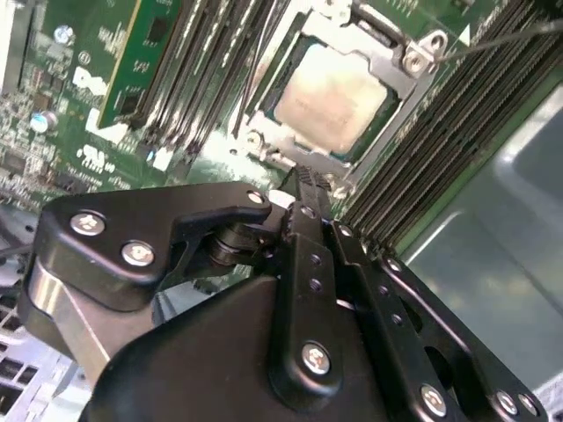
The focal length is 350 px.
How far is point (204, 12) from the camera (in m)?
0.150
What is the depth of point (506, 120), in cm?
17.3
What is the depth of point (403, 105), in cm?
17.0
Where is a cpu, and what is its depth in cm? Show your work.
Position in the image: (333, 92)
Opposite edges: (306, 138), (358, 56)
Apparent span = √((358 - 306)² + (138 - 56)²) = 97 px
Physical span ≈ 4.3 cm
Distance = focal length · physical span / apparent span = 350 · 4.3 / 97 = 15.5 cm
